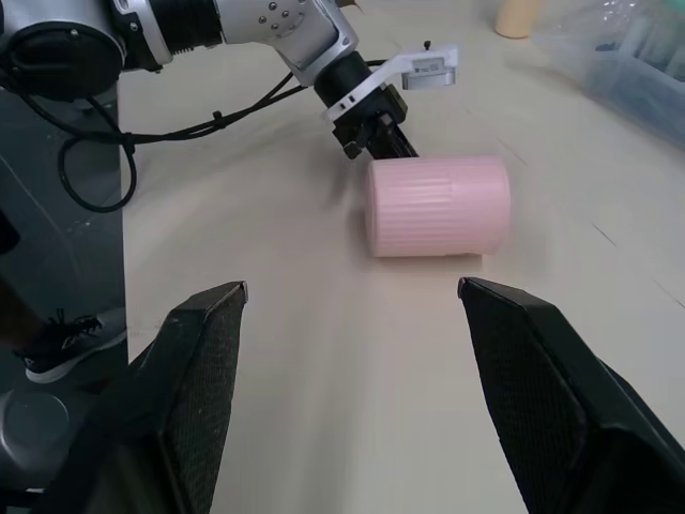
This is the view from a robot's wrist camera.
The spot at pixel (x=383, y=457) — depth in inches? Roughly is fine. 9 in
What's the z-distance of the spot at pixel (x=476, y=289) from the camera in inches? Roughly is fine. 4 in
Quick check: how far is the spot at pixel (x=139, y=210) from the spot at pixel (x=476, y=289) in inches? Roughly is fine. 14 in
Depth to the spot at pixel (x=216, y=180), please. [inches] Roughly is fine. 16 in
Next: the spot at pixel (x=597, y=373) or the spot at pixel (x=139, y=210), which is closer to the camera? The spot at pixel (x=597, y=373)
